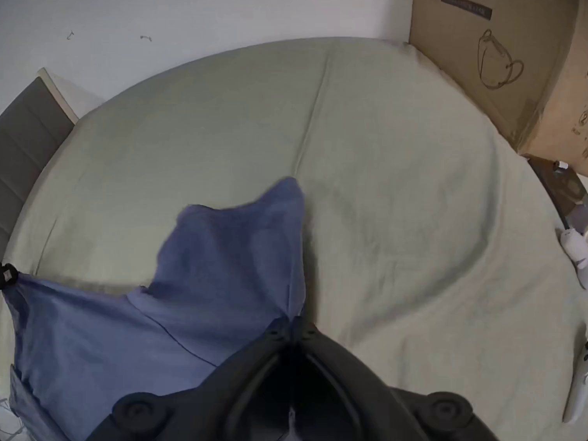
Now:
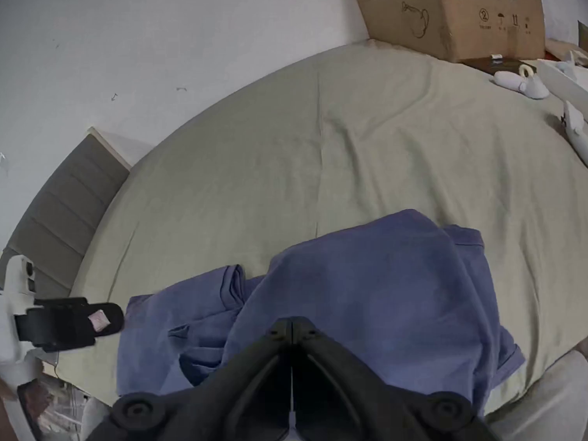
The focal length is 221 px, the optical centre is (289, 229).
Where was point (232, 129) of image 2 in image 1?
[163, 141]
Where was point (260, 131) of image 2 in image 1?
[189, 181]
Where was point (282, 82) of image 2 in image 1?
[267, 68]
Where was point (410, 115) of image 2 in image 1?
[438, 303]
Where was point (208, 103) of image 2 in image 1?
[175, 62]
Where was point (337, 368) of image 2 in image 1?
on the gripper
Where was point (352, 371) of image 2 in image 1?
on the gripper
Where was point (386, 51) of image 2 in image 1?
[431, 77]
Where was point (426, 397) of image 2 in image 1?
on the gripper
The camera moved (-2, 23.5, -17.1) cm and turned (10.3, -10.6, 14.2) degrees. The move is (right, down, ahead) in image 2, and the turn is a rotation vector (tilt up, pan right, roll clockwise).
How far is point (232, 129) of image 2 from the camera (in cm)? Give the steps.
Same point in image 1: (163, 141)
Lens distortion: too large to triangulate
Estimated depth ≈ 55.6 cm
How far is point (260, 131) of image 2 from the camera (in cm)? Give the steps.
Same point in image 1: (189, 181)
Lens distortion: too large to triangulate
Estimated depth ≈ 46.3 cm
